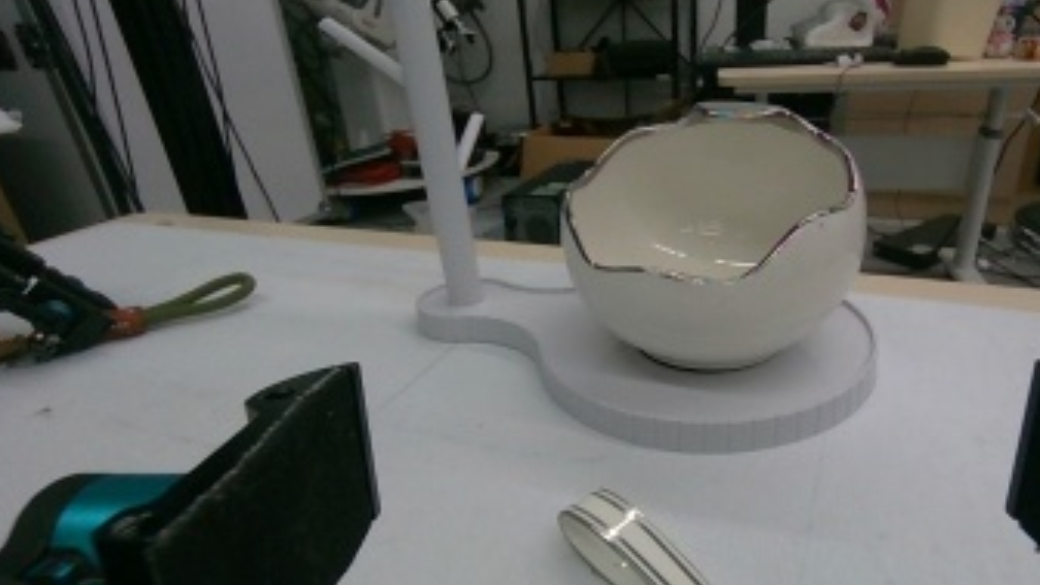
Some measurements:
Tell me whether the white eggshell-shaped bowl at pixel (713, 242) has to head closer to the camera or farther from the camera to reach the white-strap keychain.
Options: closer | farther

closer

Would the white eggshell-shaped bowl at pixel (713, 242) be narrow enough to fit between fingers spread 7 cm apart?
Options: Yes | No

No

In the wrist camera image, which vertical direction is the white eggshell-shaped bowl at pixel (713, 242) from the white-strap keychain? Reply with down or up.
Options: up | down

up

